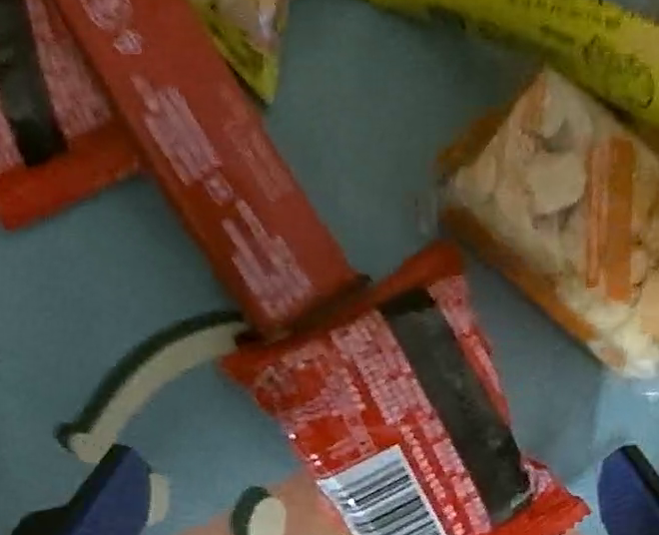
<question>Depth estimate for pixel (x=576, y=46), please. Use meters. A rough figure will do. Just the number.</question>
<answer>0.13</answer>
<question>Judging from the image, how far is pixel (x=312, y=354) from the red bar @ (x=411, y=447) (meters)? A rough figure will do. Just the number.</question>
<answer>0.03</answer>
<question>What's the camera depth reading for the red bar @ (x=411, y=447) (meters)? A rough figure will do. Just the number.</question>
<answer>0.12</answer>
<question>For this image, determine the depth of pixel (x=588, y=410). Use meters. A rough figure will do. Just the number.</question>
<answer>0.16</answer>
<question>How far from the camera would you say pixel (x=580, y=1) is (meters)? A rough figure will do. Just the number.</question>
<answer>0.13</answer>
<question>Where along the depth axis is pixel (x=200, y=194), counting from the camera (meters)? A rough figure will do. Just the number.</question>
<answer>0.13</answer>
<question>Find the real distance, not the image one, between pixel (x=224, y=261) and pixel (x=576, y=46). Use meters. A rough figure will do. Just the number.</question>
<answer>0.10</answer>
